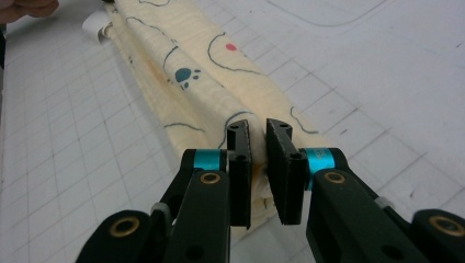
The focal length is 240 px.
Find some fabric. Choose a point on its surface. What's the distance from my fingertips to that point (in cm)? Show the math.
Where the fingertips would meet: pixel (250, 149), depth ≈ 11.2 cm
Fabric: pixel (207, 90), depth ≈ 15.0 cm
Forward = object depth - fingertip depth = 15.0 - 11.2 = 3.8 cm
Right of the fingertips ≈ -2.4 cm
Down from the fingertips ≈ -3.5 cm
Straight-line distance = √(forward² + right² + down²) = √(3.8² + (-2.4)² + (-3.5)²) = 5.7 cm
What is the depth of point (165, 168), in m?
0.15
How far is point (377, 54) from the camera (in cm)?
15.2
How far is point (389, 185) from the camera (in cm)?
11.4
